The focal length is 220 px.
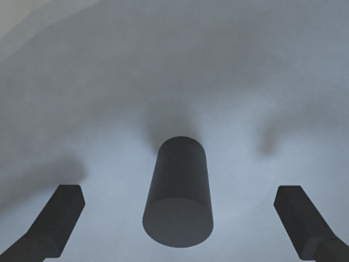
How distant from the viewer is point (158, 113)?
0.372ft

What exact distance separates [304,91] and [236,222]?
9.8 cm

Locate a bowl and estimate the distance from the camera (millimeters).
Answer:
[160,86], 97 millimeters

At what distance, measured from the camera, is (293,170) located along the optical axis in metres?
0.125

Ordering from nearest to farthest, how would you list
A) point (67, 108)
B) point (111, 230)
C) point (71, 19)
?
point (71, 19)
point (67, 108)
point (111, 230)

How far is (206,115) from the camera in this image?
0.115 meters

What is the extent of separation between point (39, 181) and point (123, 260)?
0.078 metres

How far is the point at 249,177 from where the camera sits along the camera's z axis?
0.132 m

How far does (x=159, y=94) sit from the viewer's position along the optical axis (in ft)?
0.333

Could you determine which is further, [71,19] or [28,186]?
[28,186]

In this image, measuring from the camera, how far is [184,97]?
108 millimetres

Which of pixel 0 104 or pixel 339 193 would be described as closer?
pixel 0 104

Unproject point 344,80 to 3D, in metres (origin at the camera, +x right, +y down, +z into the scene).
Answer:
(0.059, -0.017, 0.076)

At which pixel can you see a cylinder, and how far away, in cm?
[179, 195], 8.1 cm

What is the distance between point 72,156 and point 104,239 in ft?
0.203

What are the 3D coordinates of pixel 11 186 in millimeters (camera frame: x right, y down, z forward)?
(-64, 22, 86)

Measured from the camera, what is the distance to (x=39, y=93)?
6.5cm

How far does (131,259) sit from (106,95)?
0.362 ft

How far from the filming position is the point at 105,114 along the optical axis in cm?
9.8
